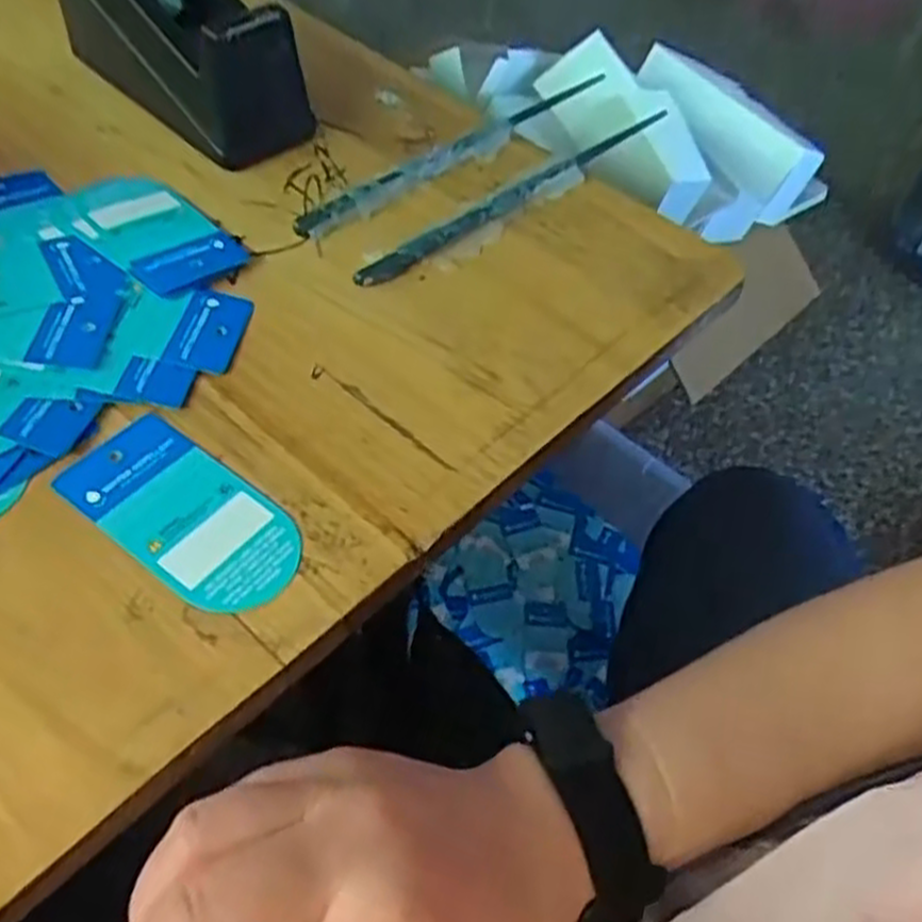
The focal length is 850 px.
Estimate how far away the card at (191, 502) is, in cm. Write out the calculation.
Edges: (100, 445), (280, 593)
True span ≈ 8.4 cm
Span in the image = √((280 − 100)² + (593 − 445)²) = 233 px
Distance = focal length × true span ÷ span in the image = 850 × 8.4 ÷ 233 = 30.6 cm
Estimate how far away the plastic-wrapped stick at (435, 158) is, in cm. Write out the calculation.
Edges: (296, 234), (604, 78)
True span ≈ 18.7 cm
Span in the image = √((604 − 296)² + (234 − 78)²) = 345 px
Distance = focal length × true span ÷ span in the image = 850 × 18.7 ÷ 345 = 46.1 cm
